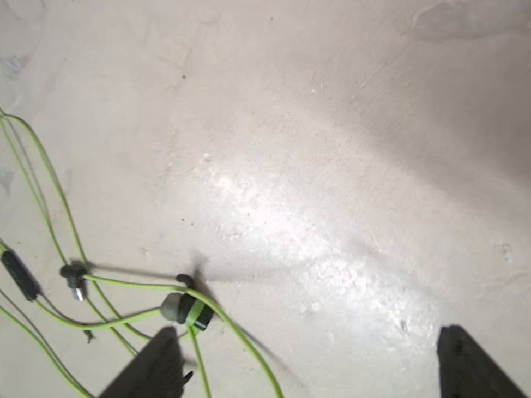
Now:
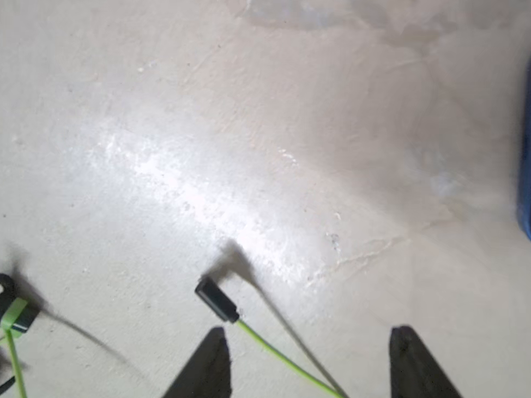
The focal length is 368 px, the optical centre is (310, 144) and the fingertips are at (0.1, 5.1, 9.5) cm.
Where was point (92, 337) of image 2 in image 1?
[257, 341]
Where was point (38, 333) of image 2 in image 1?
[212, 333]
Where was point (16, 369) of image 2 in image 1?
[199, 365]
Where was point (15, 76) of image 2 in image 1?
[209, 104]
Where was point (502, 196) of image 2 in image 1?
out of view
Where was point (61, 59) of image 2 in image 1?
[247, 87]
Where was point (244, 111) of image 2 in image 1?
[408, 121]
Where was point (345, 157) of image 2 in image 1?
[516, 162]
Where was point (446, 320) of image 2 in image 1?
out of view
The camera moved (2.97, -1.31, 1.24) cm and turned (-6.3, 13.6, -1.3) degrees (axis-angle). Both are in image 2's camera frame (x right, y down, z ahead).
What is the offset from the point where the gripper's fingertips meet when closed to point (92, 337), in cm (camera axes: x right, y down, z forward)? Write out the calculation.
Same point in image 1: (257, 341)
Lens distortion: small
Corrected for the turn = (257, 341) rotated by (6.3, -13.6, 1.3) degrees = (164, 300)
Parallax in x = 164 − 92 = 72 px
Pixels from centre = 164 − 310 = -146 px
Depth = (focal length × move right − pixels from centre × move ahead) ÷ parallax = (368 × 2.97 − (-146) × 1.24) ÷ 72 = (1092.96 − (-181.04)) ÷ 72 = 1274 ÷ 72 = 17.7 cm
Right of the camera ≈ -10.5 cm
Down from the camera ≈ 8.7 cm
From the fingertips = (right, down, depth) − fingertips = (-10.5, 8.7, 17.7) − (0.1, 5.1, 9.5) = (-10.6, 3.6, 8.2) cm
Would closing now pinch that exact spot? no
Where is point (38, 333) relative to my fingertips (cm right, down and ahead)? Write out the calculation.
Same point in image 1: (212, 333)
Lens distortion: small
Corrected for the turn = (212, 333) rotated by (6.3, -13.6, 1.3) degrees = (114, 296)
Parallax in x = 114 − 38 = 76 px
Pixels from centre = 114 − 310 = -196 px
Depth = (focal length × move right − pixels from centre × move ahead) ÷ parallax = (368 × 2.97 − (-196) × 1.24) ÷ 76 = (1092.96 − (-243.04)) ÷ 76 = 1336 ÷ 76 = 17.6 cm
Right of the camera ≈ -13.0 cm
Down from the camera ≈ 8.4 cm
From the fingertips = (right, down, depth) − fingertips = (-13.0, 8.4, 17.6) − (0.1, 5.1, 9.5) = (-13.1, 3.3, 8.1) cm
Would closing now pinch that exact spot? no
